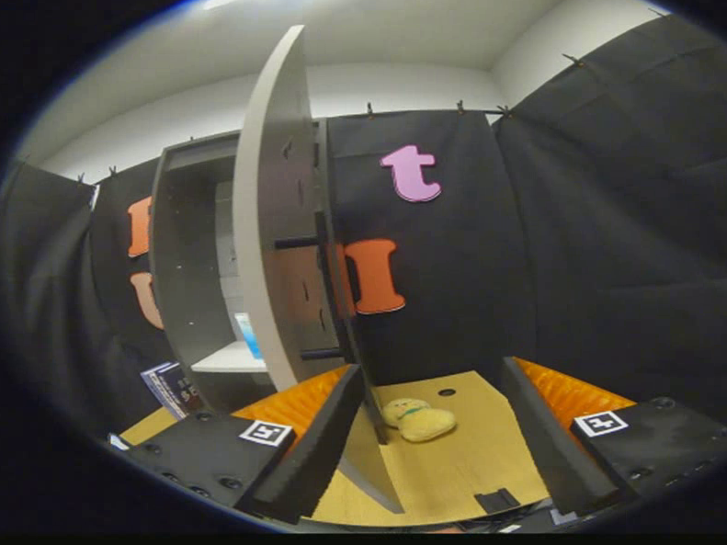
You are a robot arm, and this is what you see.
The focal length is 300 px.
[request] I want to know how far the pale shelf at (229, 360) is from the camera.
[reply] 68.8 centimeters
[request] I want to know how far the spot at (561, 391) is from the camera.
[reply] 9.1 centimeters
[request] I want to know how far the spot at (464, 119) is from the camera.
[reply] 96.5 centimeters
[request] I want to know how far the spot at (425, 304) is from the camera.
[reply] 97.1 centimeters
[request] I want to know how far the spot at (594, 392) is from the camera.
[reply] 8.1 centimeters
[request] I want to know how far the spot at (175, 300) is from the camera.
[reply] 64.7 centimeters
